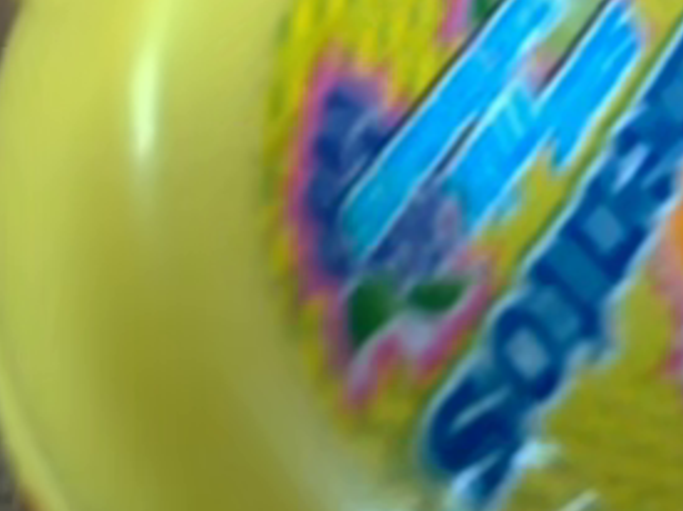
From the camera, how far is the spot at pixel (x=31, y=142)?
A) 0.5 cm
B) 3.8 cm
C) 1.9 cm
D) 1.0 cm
B
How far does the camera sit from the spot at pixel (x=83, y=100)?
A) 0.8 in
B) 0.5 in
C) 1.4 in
C
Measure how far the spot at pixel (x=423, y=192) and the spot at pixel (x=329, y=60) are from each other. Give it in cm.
0.7 cm
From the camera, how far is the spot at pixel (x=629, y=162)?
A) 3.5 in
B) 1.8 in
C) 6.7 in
B
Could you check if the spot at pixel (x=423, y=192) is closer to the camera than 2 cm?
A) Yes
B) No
B
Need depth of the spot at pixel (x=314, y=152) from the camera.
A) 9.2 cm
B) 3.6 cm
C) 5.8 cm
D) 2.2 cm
B
